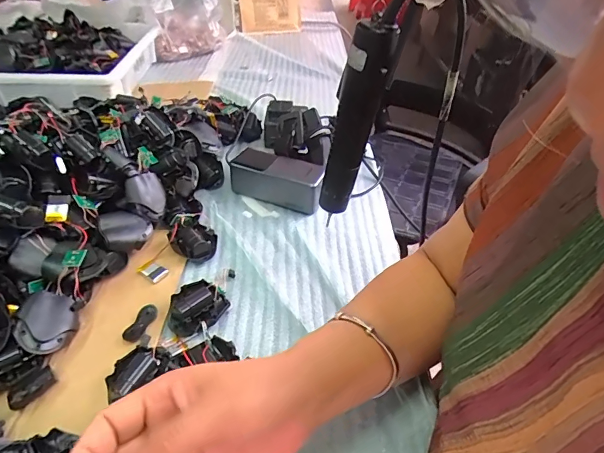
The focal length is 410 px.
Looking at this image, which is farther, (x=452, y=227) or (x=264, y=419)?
(x=452, y=227)

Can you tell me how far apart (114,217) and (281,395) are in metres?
0.324

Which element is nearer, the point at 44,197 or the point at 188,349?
the point at 188,349

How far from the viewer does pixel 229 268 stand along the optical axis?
0.472 meters

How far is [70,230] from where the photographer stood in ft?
1.471

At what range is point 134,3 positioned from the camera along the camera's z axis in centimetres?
93.4

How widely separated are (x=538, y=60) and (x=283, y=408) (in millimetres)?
1071

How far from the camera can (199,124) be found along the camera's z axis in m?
0.604

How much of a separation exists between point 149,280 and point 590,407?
402 mm

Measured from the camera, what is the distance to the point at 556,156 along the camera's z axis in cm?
23.9

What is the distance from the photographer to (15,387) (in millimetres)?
355

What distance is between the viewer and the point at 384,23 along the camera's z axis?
1.090 feet

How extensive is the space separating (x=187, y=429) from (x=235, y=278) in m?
0.259

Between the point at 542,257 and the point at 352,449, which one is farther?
the point at 352,449

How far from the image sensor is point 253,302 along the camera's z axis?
44.1 cm

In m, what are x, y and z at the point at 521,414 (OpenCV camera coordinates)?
(0.115, 0.098, 0.216)

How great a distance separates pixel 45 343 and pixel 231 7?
3.191ft

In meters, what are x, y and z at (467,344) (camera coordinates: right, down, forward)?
(0.103, 0.073, 0.256)

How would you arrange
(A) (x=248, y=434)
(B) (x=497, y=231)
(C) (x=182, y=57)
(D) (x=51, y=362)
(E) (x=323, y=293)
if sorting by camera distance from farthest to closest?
(C) (x=182, y=57), (E) (x=323, y=293), (D) (x=51, y=362), (B) (x=497, y=231), (A) (x=248, y=434)

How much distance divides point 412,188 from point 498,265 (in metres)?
0.897

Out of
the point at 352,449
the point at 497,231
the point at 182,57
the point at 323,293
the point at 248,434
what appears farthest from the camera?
the point at 182,57

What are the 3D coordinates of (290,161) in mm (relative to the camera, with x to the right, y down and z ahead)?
(-16, -91, 570)

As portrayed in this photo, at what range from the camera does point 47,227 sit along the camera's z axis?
44.1 centimetres
